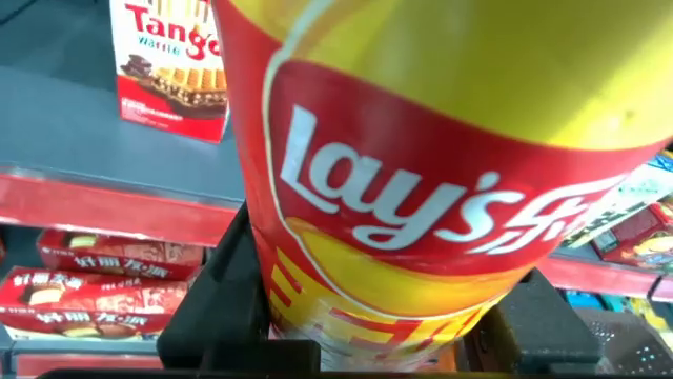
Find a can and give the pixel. (422, 158)
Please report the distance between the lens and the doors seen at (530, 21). not visible
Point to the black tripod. not in frame
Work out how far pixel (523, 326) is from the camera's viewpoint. 7.6 cm
